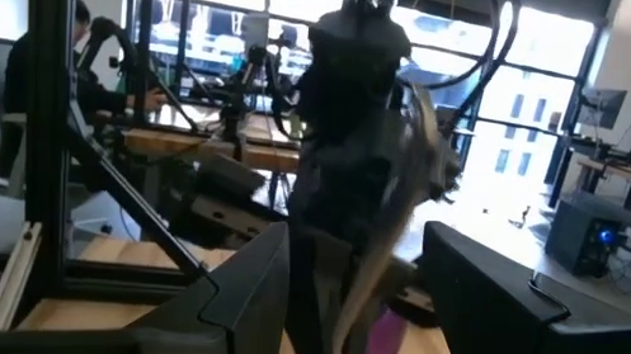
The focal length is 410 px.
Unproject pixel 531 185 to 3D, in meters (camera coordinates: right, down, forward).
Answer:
(2.614, 0.107, 4.906)

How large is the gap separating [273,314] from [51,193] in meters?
0.53

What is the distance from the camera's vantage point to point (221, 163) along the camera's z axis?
0.670ft

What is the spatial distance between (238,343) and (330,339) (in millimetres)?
133

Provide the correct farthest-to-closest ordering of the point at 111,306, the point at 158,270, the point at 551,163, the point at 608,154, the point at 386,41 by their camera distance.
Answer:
1. the point at 551,163
2. the point at 608,154
3. the point at 158,270
4. the point at 111,306
5. the point at 386,41

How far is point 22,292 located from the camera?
492 millimetres

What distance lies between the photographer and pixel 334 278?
0.663ft

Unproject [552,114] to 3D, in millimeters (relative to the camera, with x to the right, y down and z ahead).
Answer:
(2823, -740, 4795)

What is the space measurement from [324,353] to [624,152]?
13.859 feet

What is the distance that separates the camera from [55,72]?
468 mm

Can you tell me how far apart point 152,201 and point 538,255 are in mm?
3034

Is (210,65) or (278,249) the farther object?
(210,65)

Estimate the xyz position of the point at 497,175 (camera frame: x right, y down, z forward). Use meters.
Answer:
(2.213, -0.016, 4.957)

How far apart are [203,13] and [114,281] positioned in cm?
437.3

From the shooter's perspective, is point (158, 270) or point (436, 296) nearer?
point (436, 296)

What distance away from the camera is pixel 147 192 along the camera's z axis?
159.0 cm

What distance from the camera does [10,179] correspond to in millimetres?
1804

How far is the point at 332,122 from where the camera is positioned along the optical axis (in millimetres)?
254

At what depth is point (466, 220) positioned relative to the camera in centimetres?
388.2

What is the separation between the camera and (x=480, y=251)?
8.5 centimetres

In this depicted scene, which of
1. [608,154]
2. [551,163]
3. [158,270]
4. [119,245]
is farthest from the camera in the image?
[551,163]

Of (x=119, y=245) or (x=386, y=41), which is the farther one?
(x=119, y=245)

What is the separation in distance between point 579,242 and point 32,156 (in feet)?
11.59
